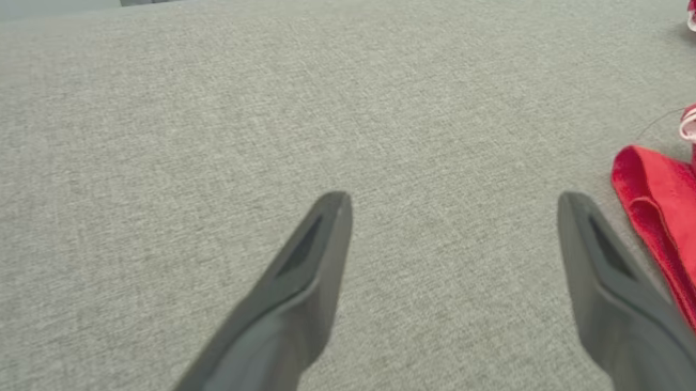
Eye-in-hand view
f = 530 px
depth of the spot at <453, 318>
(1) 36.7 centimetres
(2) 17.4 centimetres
(2) 17.4 centimetres
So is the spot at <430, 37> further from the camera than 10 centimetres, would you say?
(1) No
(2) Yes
(2) Yes
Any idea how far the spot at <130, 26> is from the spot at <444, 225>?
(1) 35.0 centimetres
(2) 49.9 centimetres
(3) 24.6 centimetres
(3) 24.6 centimetres
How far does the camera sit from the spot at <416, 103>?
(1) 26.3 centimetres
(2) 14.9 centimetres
(1) 26.3 centimetres
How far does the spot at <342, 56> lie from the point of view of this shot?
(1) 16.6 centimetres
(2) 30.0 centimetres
(2) 30.0 centimetres
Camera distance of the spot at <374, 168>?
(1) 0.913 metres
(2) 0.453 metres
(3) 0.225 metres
(3) 0.225 metres
